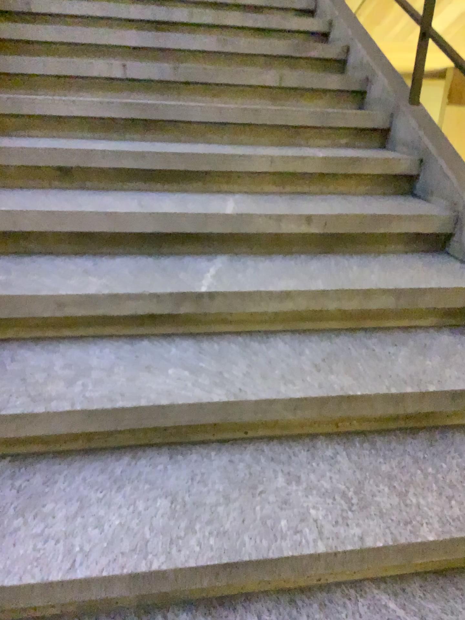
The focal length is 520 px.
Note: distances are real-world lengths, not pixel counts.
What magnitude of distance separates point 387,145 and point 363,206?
0.56 meters

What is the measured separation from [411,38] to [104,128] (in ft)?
8.85

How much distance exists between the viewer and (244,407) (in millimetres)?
1261

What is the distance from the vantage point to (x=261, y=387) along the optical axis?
129 centimetres

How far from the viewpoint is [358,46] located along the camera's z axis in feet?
8.81

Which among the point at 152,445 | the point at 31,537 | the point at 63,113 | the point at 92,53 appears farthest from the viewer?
the point at 92,53

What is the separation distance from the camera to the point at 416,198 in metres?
2.08

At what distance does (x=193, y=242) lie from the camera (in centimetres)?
180

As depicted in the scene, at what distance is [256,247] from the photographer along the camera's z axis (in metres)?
1.79

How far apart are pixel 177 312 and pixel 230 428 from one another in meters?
0.39

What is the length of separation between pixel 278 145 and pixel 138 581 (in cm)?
190

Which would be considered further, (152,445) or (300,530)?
(152,445)

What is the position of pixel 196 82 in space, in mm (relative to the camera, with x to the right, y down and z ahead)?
(-174, -1084, 2547)

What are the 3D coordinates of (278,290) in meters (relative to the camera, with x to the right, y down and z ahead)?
(0.14, -0.04, 1.52)

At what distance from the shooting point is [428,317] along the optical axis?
1.69 meters

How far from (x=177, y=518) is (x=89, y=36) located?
244 cm

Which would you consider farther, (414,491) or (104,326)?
(104,326)

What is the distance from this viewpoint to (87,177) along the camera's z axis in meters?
2.00

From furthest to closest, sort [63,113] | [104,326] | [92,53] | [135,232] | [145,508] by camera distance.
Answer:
[92,53], [63,113], [135,232], [104,326], [145,508]

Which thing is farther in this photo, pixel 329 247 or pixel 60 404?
pixel 329 247

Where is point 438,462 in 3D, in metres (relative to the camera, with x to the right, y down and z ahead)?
(0.51, 0.39, 1.28)

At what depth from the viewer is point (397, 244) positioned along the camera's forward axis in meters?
1.90

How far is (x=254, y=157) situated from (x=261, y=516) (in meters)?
1.36
